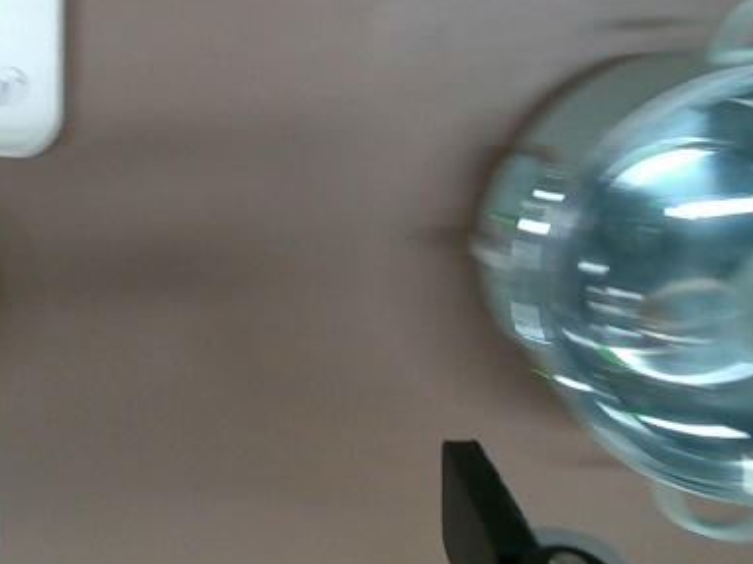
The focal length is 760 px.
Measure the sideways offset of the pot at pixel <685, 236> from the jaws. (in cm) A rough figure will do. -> 28 to the right
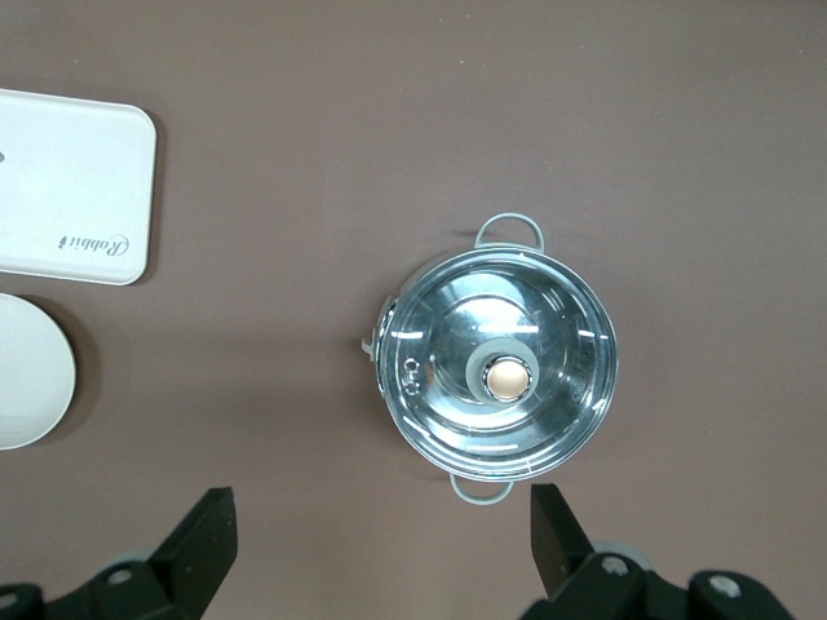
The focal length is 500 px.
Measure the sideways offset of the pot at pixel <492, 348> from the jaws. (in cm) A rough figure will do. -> 9 to the right
